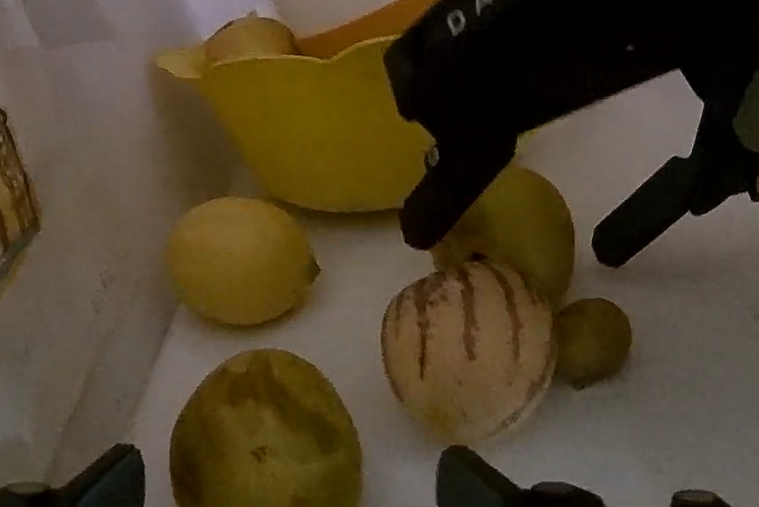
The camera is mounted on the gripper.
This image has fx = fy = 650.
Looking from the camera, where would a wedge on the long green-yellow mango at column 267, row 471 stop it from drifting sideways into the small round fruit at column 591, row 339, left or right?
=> right
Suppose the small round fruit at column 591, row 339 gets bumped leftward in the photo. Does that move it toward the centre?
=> yes
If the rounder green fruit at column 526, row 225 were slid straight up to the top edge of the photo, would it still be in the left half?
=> no
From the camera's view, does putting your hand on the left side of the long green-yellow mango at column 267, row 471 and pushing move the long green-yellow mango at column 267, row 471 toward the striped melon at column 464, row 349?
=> yes
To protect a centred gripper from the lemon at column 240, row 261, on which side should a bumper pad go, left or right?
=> left
